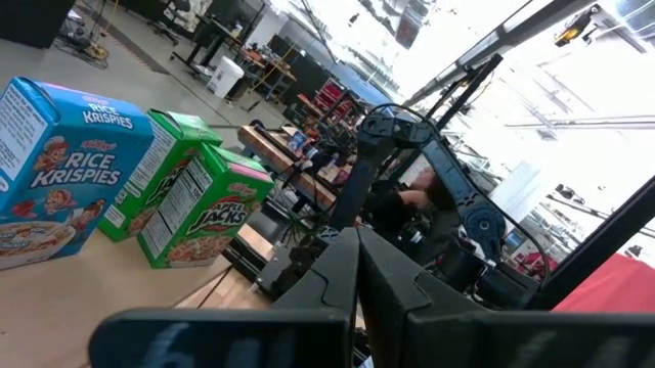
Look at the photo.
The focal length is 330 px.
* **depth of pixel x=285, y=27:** 4.79 metres
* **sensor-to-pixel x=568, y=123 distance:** 3.72 metres
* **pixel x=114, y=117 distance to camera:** 0.21 metres
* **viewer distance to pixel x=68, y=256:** 0.26 metres
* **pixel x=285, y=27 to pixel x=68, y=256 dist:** 5.14 metres
